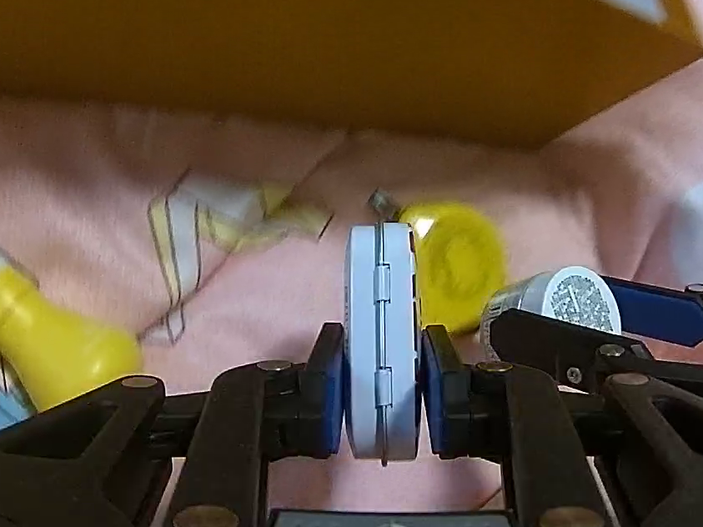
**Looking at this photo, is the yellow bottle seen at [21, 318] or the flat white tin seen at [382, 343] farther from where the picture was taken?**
the yellow bottle

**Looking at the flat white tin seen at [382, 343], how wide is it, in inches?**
about 0.6 inches

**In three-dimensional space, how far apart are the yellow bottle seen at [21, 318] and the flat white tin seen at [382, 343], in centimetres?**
about 10.4 centimetres

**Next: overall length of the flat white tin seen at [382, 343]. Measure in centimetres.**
about 5.4 centimetres

